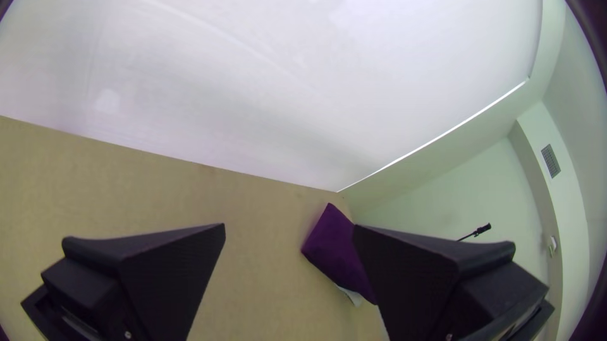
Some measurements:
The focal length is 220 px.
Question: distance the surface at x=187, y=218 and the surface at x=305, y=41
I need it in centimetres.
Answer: about 41.6 centimeters

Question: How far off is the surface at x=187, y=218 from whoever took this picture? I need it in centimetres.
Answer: about 38.1 centimeters

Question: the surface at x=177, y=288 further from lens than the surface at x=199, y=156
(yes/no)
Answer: no

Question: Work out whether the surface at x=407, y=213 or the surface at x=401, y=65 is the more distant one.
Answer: the surface at x=407, y=213

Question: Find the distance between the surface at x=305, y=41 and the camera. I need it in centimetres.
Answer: about 37.6 centimeters

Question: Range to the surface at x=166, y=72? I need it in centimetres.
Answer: about 35.1 centimeters

